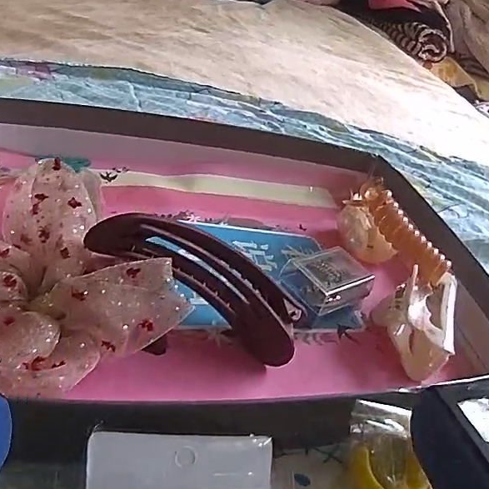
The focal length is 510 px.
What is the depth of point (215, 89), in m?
0.497
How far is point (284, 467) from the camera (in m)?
0.186
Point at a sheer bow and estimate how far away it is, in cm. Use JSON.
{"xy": [34, 299], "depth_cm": 18.6}
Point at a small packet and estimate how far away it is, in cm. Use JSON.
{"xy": [324, 276], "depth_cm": 26.1}
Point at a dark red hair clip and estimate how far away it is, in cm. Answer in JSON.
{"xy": [210, 281], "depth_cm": 21.6}
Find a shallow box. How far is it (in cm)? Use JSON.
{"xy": [210, 422], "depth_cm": 16.5}
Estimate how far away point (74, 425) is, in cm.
15.0
